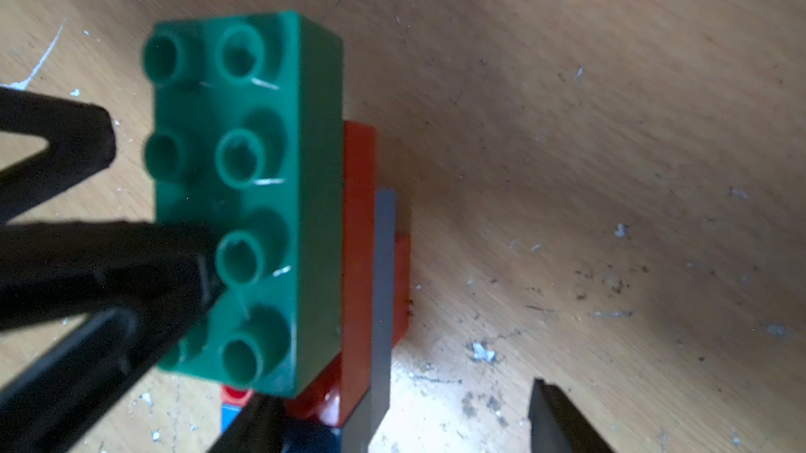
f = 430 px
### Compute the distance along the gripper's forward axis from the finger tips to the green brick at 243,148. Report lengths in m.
0.006 m

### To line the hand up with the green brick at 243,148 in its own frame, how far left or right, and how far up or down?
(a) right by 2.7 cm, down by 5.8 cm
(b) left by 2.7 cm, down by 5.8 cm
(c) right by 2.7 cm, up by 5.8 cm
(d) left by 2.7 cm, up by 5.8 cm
d

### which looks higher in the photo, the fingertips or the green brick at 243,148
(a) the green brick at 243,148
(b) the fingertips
a

